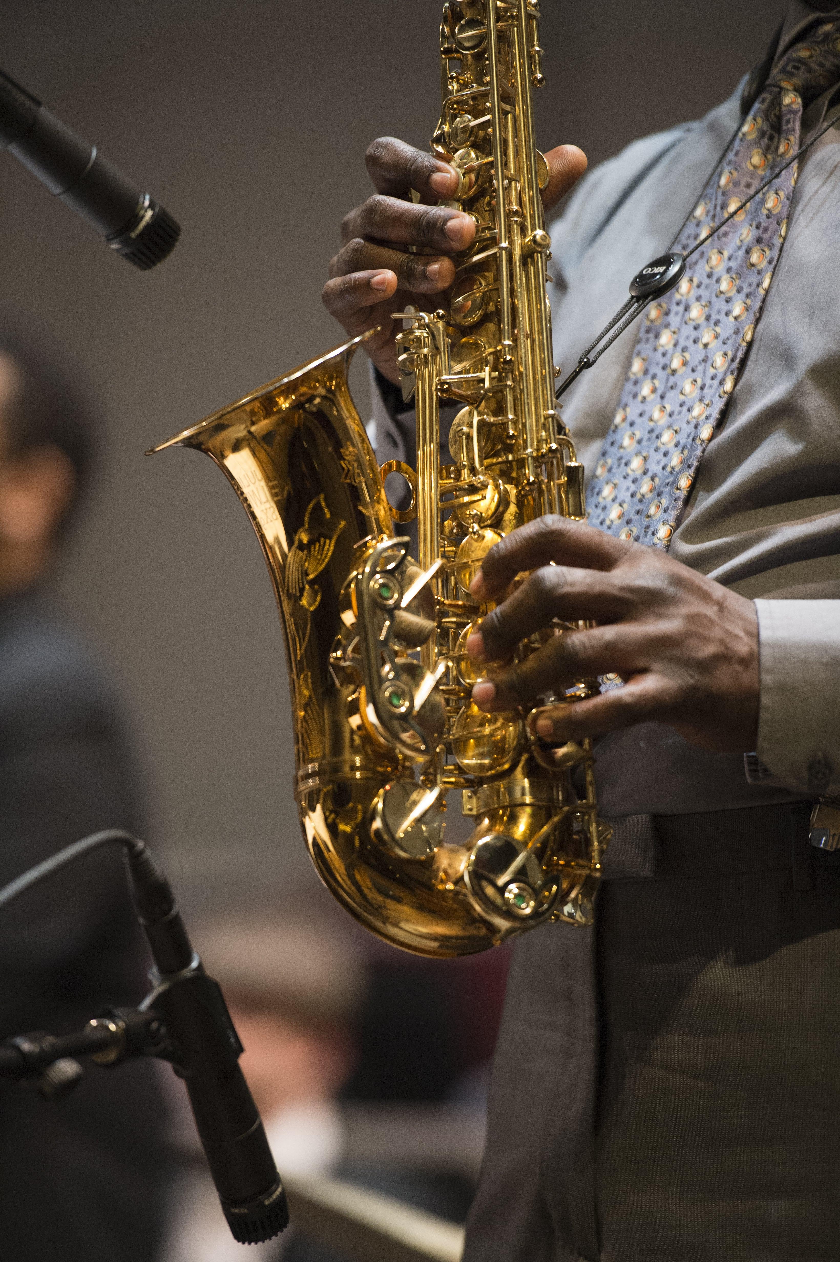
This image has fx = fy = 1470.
Question: What's the spatial distance between the black microphone grille @ <146, 235> and the surface at <800, 712>?
Answer: ~36 centimeters

Question: depth from camera for the microphone @ <207, 1059>
Answer: Around 60 centimeters.

Question: Distance from the microphone @ <207, 1059> to the surface at <740, 693>?
Answer: approx 26 centimeters

Question: Determine whether the black microphone grille @ <146, 235> or the surface at <498, 110> is closer to the camera.
Answer: Should be the black microphone grille @ <146, 235>.

